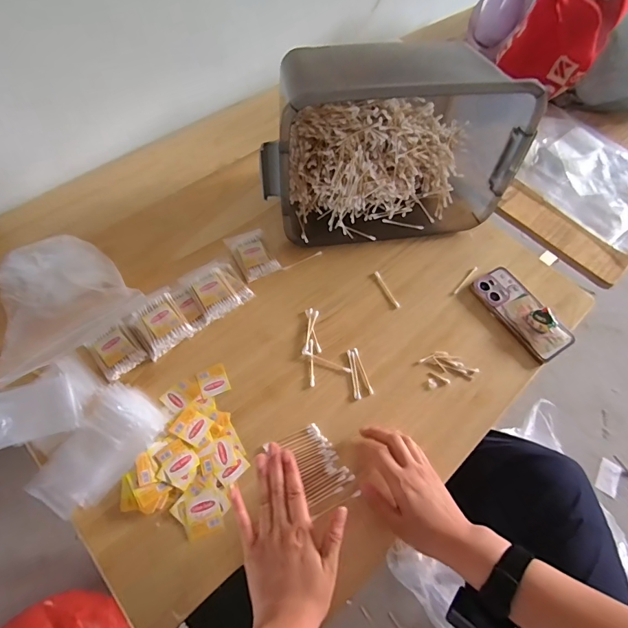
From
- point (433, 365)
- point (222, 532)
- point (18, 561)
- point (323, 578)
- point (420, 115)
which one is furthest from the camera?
point (18, 561)

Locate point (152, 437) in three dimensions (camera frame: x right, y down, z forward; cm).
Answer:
(-20.1, 15.3, 49.4)

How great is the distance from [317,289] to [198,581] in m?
0.411

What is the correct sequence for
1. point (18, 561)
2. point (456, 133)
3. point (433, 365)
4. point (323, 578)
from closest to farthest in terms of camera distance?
1. point (323, 578)
2. point (433, 365)
3. point (456, 133)
4. point (18, 561)

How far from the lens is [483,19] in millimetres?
1081

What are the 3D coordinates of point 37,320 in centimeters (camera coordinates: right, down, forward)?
(-37.5, 0.9, 54.0)

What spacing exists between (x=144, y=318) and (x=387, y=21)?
1043 mm

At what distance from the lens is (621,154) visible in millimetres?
877

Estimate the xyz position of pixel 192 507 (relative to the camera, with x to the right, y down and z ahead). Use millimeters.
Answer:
(-145, 231, 475)

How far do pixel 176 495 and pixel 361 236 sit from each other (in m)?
0.476

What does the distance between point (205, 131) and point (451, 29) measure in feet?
2.482

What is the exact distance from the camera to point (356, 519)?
48.7 cm

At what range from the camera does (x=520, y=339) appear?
618 mm

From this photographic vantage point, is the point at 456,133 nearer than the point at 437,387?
No

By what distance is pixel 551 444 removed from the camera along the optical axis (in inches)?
33.29

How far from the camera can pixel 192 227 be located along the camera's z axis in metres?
0.688

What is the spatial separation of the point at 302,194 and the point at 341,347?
10.44 inches

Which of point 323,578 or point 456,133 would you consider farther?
point 456,133

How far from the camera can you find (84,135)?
740 millimetres

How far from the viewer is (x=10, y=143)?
657 mm

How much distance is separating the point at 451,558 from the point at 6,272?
0.670 metres

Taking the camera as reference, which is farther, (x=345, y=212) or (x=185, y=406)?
(x=345, y=212)

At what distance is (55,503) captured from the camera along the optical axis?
460 mm
